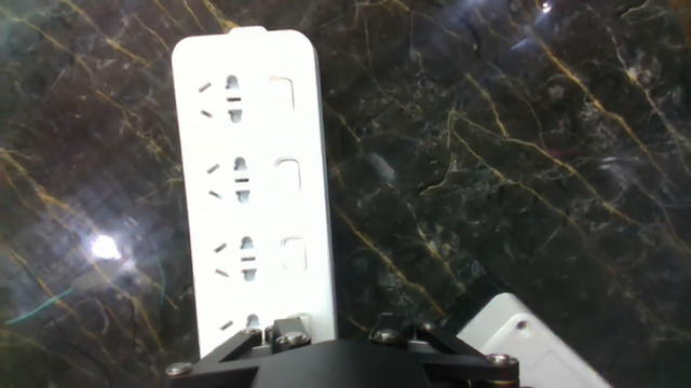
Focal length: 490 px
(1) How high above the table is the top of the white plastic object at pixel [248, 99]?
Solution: About 28 mm
